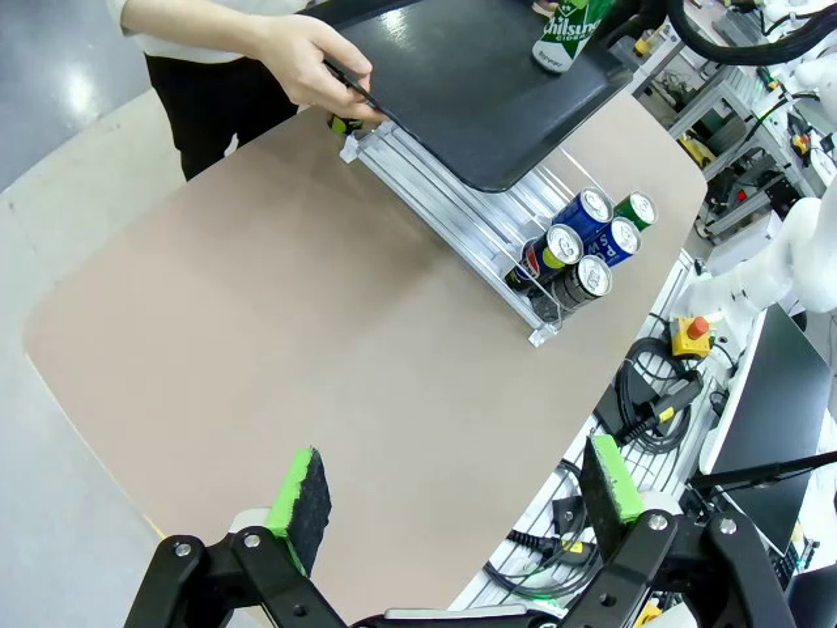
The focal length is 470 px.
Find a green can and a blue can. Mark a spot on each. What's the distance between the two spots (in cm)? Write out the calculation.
Green can: pixel (637, 208), depth ≈ 58.1 cm
Blue can: pixel (589, 212), depth ≈ 54.5 cm
Difference across the image ≈ 8.8 cm
Depth difference = 58.1 − 54.5 = 3.6 cm
Total distance = √(difference across the image² + depth difference²) = √(8.8² + 3.6²) = 9.5 cm
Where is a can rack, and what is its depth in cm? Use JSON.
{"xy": [484, 225], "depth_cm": 65.7}
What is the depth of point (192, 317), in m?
0.499
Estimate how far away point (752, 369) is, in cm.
90.3
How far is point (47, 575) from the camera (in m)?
0.917
